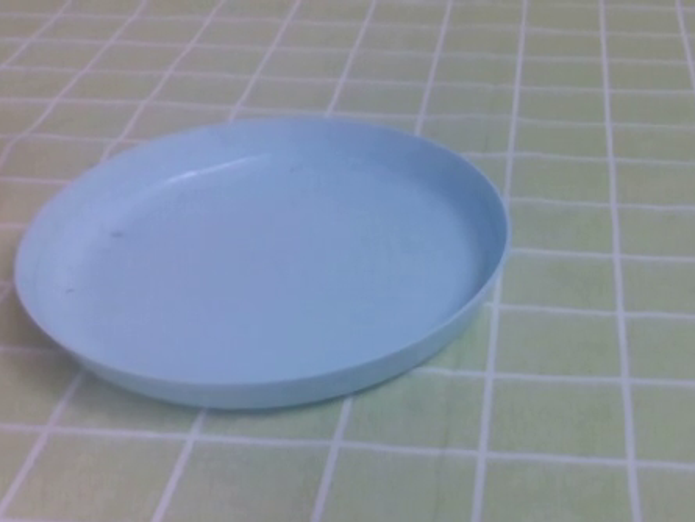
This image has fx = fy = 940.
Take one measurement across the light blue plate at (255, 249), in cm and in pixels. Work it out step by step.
Actual span ≈ 17.9 cm
Opposite edges: (14, 282), (506, 246)
Apparent span = √((506 − 14)² + (282 − 246)²) = 493 px
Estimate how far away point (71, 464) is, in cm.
29.9
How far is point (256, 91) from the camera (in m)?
0.487
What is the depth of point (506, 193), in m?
0.420
